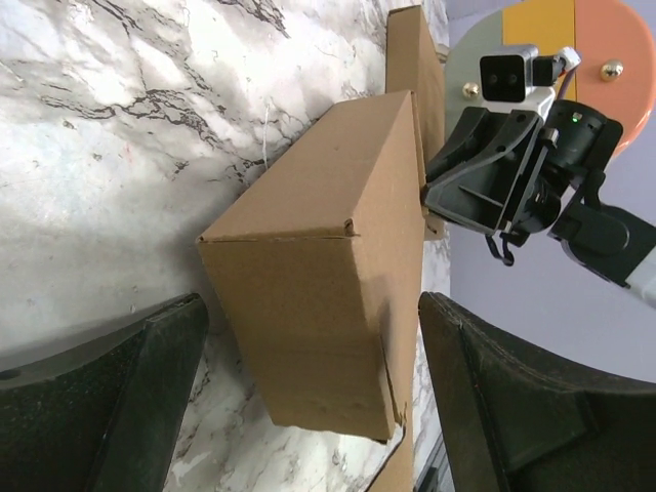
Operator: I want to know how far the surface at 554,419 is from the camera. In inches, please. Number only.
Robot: 2.5
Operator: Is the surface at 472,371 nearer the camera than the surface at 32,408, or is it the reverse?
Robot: surface at 32,408
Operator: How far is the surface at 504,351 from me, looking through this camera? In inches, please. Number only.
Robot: 3.5
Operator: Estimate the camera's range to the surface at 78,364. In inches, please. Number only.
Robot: 3.2
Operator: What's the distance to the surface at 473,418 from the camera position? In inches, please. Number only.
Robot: 3.8
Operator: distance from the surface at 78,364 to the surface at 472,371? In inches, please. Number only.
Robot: 3.4
